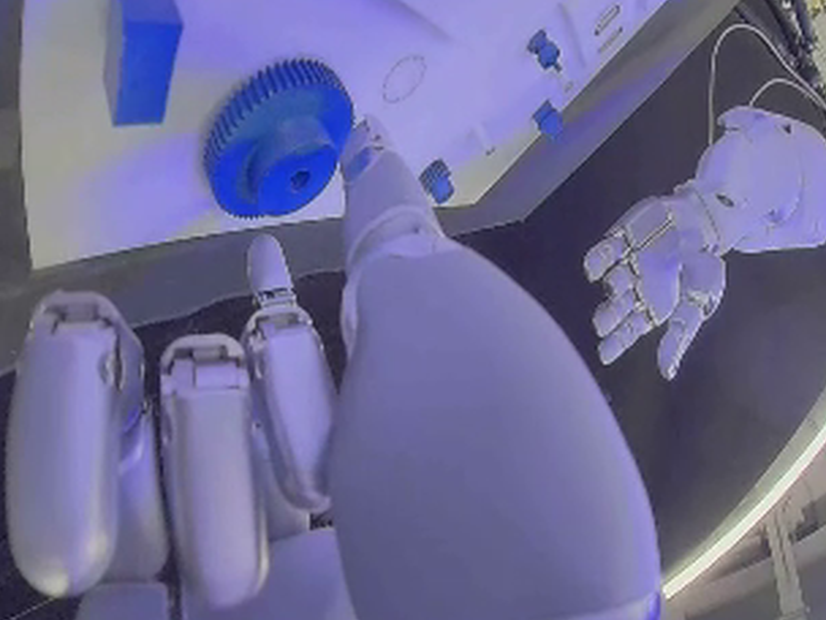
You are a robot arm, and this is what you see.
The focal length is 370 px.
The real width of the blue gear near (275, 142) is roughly 6 cm.
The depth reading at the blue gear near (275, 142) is 12 cm.
